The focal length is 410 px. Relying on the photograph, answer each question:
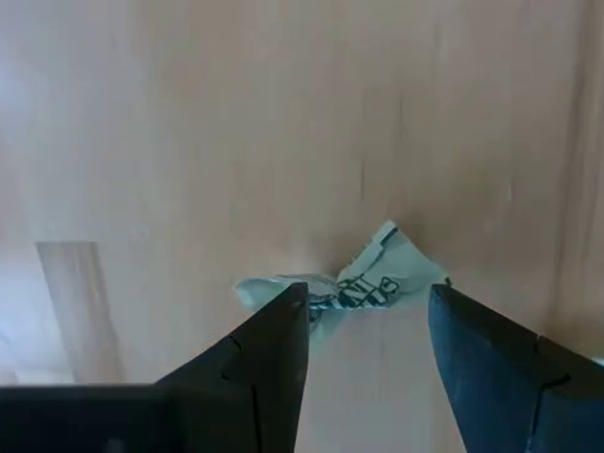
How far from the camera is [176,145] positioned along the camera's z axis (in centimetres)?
11.8

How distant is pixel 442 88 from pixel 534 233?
0.046 metres

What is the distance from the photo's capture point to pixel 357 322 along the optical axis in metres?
0.125

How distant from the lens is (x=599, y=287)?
10.6 centimetres

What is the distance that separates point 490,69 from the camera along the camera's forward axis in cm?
9.6

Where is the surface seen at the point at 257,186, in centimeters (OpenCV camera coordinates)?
(-1.2, -1.1, 11.7)

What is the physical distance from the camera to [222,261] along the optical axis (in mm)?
128

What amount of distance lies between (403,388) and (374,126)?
0.083 metres

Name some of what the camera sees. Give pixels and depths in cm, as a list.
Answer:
- crumpled sachet (360, 279): 11.2 cm

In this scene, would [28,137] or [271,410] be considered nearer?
[271,410]

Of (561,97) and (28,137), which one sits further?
(28,137)

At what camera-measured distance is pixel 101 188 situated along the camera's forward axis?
5.04 inches

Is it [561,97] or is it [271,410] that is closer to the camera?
[271,410]

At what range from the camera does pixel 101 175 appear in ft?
0.415

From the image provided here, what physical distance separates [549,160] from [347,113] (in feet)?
0.174

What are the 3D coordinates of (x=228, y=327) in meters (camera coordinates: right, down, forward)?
(-0.024, 0.033, 0.135)

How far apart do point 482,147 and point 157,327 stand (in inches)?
4.58

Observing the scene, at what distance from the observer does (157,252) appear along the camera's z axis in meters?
0.131
